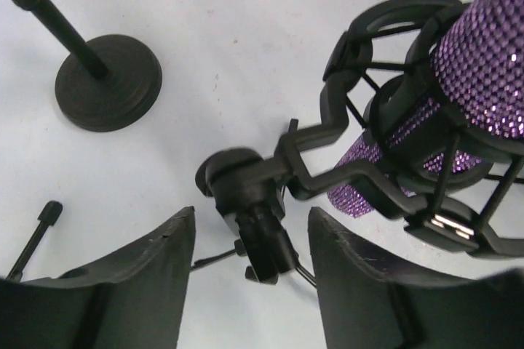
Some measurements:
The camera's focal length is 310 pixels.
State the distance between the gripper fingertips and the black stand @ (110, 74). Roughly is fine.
around 249 millimeters
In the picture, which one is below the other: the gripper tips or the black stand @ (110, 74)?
the gripper tips
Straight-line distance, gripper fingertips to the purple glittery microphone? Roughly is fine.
around 107 millimeters
